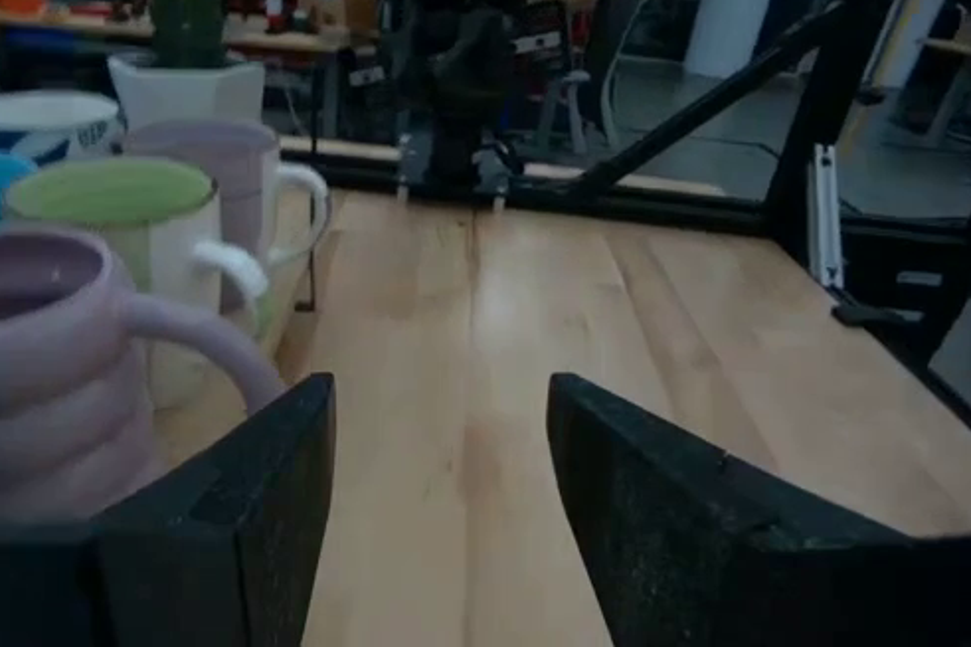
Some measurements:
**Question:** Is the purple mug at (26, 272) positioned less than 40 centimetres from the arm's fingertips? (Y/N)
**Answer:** Y.

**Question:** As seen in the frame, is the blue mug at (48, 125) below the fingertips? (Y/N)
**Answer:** N.

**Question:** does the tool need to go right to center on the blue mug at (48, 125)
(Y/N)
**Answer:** N.

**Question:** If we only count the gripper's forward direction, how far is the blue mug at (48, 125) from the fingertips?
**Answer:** About 256 millimetres.

